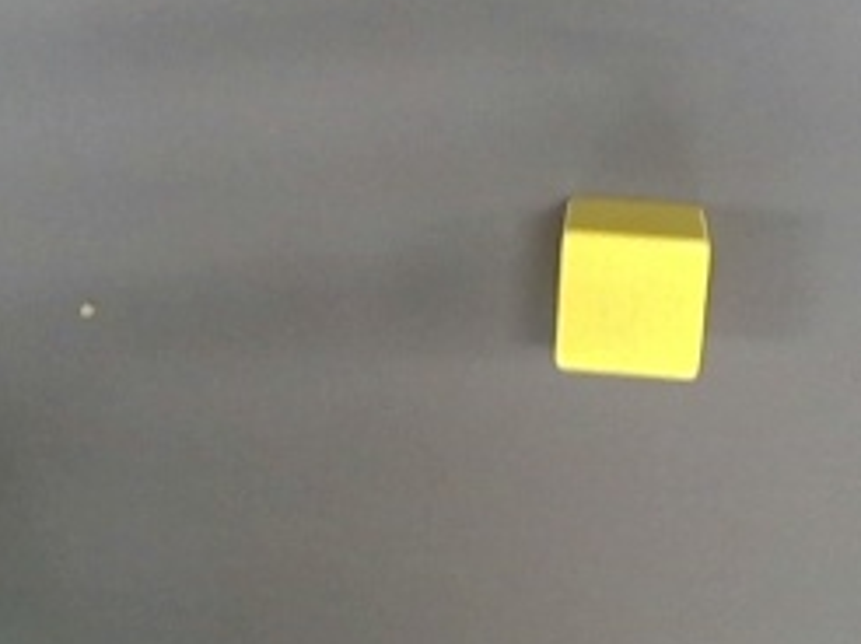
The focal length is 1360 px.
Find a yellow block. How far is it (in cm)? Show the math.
Pixel: (631, 288)
Opposite edges: (558, 282), (708, 294)
Apparent span = √((708 − 558)² + (294 − 282)²) = 150 px
Actual span ≈ 5.0 cm
Depth = focal length × actual span / apparent span = 1360 × 5.0 / 150 = 45.3 cm
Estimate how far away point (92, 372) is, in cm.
52.7
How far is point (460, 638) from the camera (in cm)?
55.0
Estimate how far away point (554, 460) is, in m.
0.53
